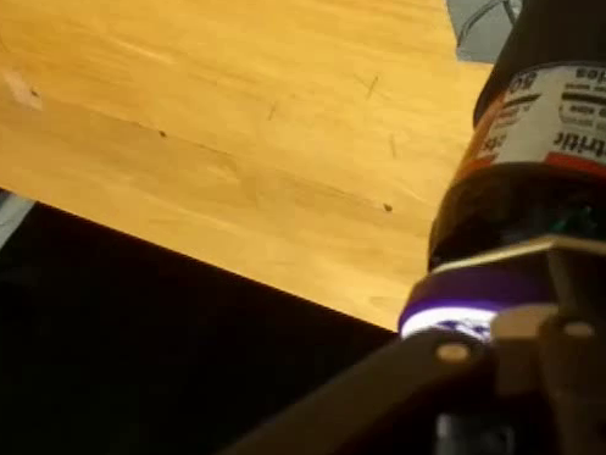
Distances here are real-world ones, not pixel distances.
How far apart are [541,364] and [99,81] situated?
0.42m

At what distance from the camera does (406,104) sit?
381mm

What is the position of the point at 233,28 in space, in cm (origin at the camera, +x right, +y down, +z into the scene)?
(-3.0, -8.7, 39.5)

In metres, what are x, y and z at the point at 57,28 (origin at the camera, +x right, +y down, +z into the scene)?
(-0.122, -0.101, 0.468)

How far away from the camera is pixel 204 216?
591mm

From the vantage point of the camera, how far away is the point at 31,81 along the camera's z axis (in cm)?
53.7

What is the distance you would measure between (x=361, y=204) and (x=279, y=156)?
0.05 m

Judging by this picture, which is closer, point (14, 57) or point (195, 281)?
point (14, 57)

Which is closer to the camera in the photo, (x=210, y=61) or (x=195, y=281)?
(x=210, y=61)

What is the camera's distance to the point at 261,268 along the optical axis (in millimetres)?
626

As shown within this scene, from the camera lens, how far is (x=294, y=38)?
37.8 centimetres

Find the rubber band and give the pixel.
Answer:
(493,259)

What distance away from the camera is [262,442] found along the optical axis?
10.5 cm

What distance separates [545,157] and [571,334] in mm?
79

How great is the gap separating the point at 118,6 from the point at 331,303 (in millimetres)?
269

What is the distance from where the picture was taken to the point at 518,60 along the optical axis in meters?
0.23

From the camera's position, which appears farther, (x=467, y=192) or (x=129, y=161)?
(x=129, y=161)

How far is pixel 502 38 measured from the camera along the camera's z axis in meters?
0.31
